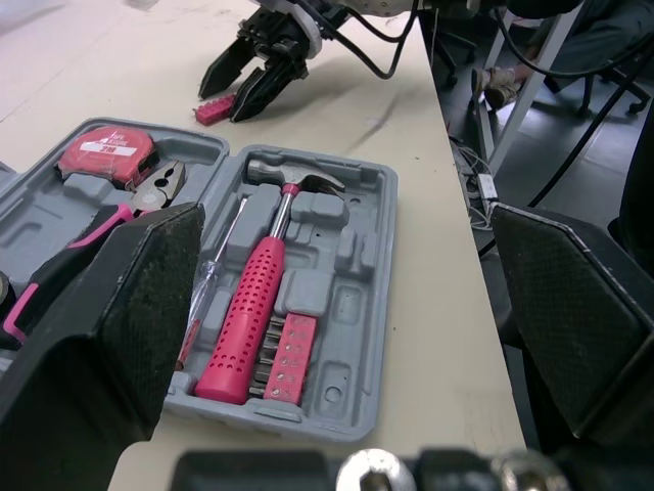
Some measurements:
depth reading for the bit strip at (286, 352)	190 millimetres
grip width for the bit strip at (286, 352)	16 millimetres
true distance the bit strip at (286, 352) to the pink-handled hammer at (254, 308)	29 millimetres
